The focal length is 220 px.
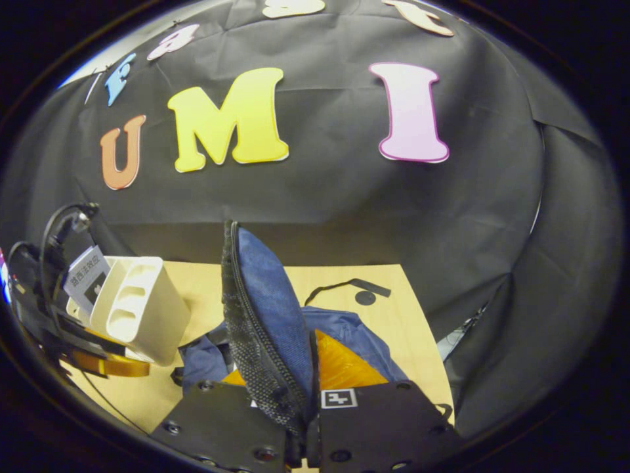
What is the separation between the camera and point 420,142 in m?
0.448

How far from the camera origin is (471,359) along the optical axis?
0.599m

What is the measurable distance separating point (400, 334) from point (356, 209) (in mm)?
373

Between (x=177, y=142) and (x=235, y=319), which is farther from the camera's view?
(x=177, y=142)

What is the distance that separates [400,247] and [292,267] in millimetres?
348

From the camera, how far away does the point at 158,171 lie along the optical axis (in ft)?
1.704

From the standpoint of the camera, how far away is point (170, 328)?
0.359 metres

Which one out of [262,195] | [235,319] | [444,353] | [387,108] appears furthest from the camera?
[444,353]

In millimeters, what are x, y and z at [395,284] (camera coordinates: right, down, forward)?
(242, 155, 600)

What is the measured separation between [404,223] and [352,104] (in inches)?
15.15

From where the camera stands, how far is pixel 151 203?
1.838ft

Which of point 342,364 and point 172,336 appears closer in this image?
point 342,364

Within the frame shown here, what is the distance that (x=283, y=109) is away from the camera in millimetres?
441

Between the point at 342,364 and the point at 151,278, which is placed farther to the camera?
the point at 151,278

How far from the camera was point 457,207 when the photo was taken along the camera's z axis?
536mm

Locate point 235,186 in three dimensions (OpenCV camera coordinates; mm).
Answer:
(-211, -157, 547)

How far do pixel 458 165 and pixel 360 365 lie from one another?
24.01 inches

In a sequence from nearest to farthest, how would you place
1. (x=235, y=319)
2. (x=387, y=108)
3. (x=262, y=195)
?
(x=235, y=319)
(x=387, y=108)
(x=262, y=195)

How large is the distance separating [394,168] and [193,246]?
66.5 centimetres

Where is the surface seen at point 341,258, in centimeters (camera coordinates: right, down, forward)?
(8.3, 7.5, 66.1)

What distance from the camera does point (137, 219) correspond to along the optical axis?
0.573m

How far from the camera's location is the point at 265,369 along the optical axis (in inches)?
2.41

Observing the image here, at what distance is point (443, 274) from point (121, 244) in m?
1.238
